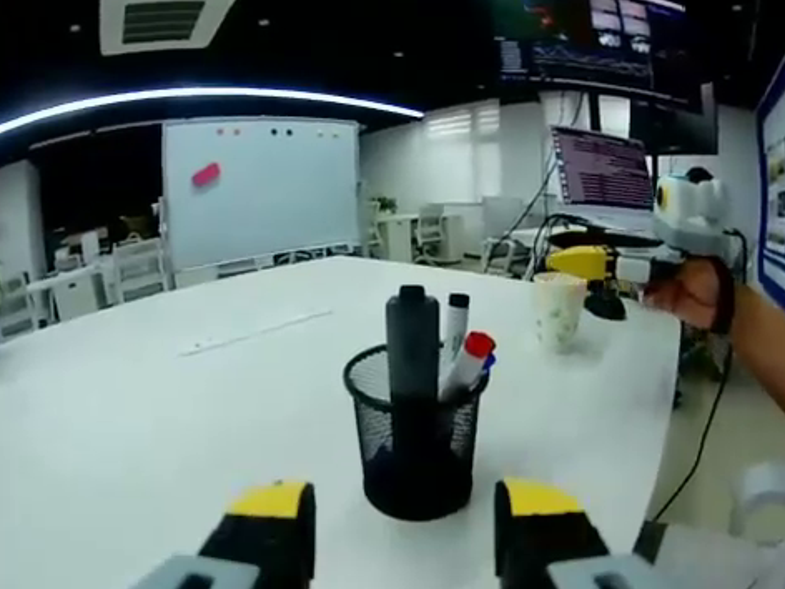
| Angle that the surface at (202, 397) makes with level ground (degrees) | 0 |
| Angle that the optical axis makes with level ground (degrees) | 15 |
